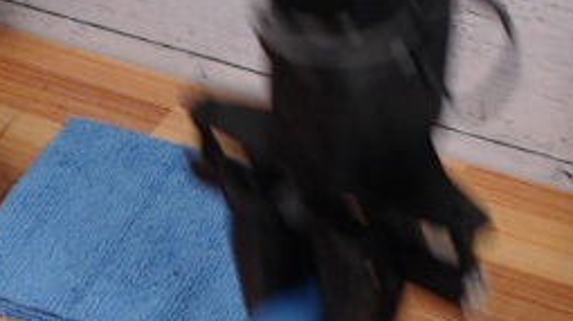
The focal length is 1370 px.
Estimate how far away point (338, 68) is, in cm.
34.1
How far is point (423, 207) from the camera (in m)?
0.365
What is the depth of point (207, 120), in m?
0.401
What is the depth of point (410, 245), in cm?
38.2
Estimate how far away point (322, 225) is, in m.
0.392
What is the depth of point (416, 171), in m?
0.378
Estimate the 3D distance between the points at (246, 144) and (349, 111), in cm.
4.6
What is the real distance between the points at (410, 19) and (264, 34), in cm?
3.8
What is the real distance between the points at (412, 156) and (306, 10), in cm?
6.1
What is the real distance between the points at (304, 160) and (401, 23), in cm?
4.6
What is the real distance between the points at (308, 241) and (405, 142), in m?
0.042
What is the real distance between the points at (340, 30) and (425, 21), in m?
0.032
